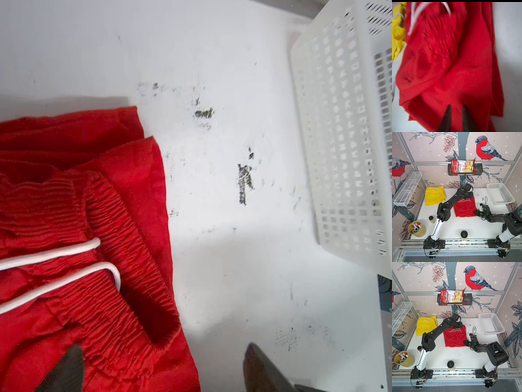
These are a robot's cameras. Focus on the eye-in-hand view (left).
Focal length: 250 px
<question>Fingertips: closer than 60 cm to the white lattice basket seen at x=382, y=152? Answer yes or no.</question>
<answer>yes</answer>
